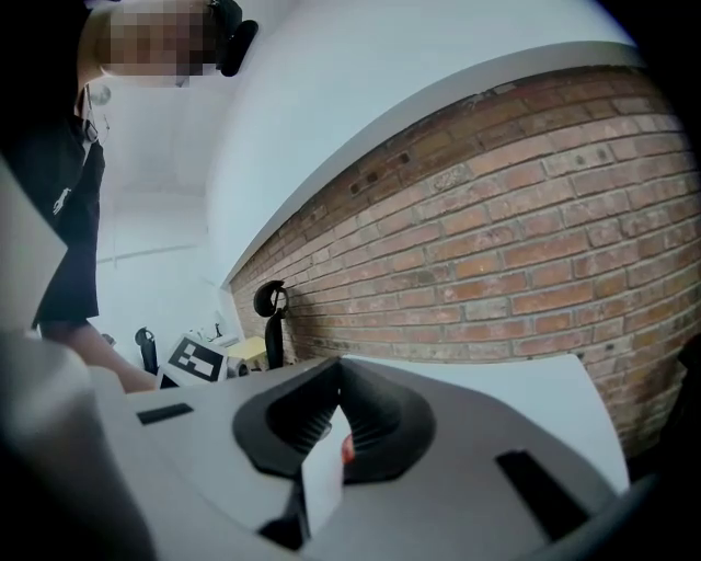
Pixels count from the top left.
**Is pixel (428, 364) at a shallower depth than pixel (477, 261)? Write 1 for yes and 0 for no.**
0

**What's the distance to pixel (204, 312) from the camera position? No need to be exact. Say it as you would aloud.**
sixty-five inches

**From this vantage point, how far off is pixel (307, 238)? No need to be exact. Say it as you would aloud.**
twenty-eight inches

**If you measured straight from pixel (307, 238) to pixel (477, 261) with a ruler, what would you get? No need to be exact. Say it as you would aloud.**
twenty-five inches

**Would you say pixel (227, 229) or pixel (439, 172) is farther from the camera?**
pixel (227, 229)

**How far away from the viewer does pixel (249, 141) sit? No need to be exact. Say it as you would aloud.**
twenty-eight inches

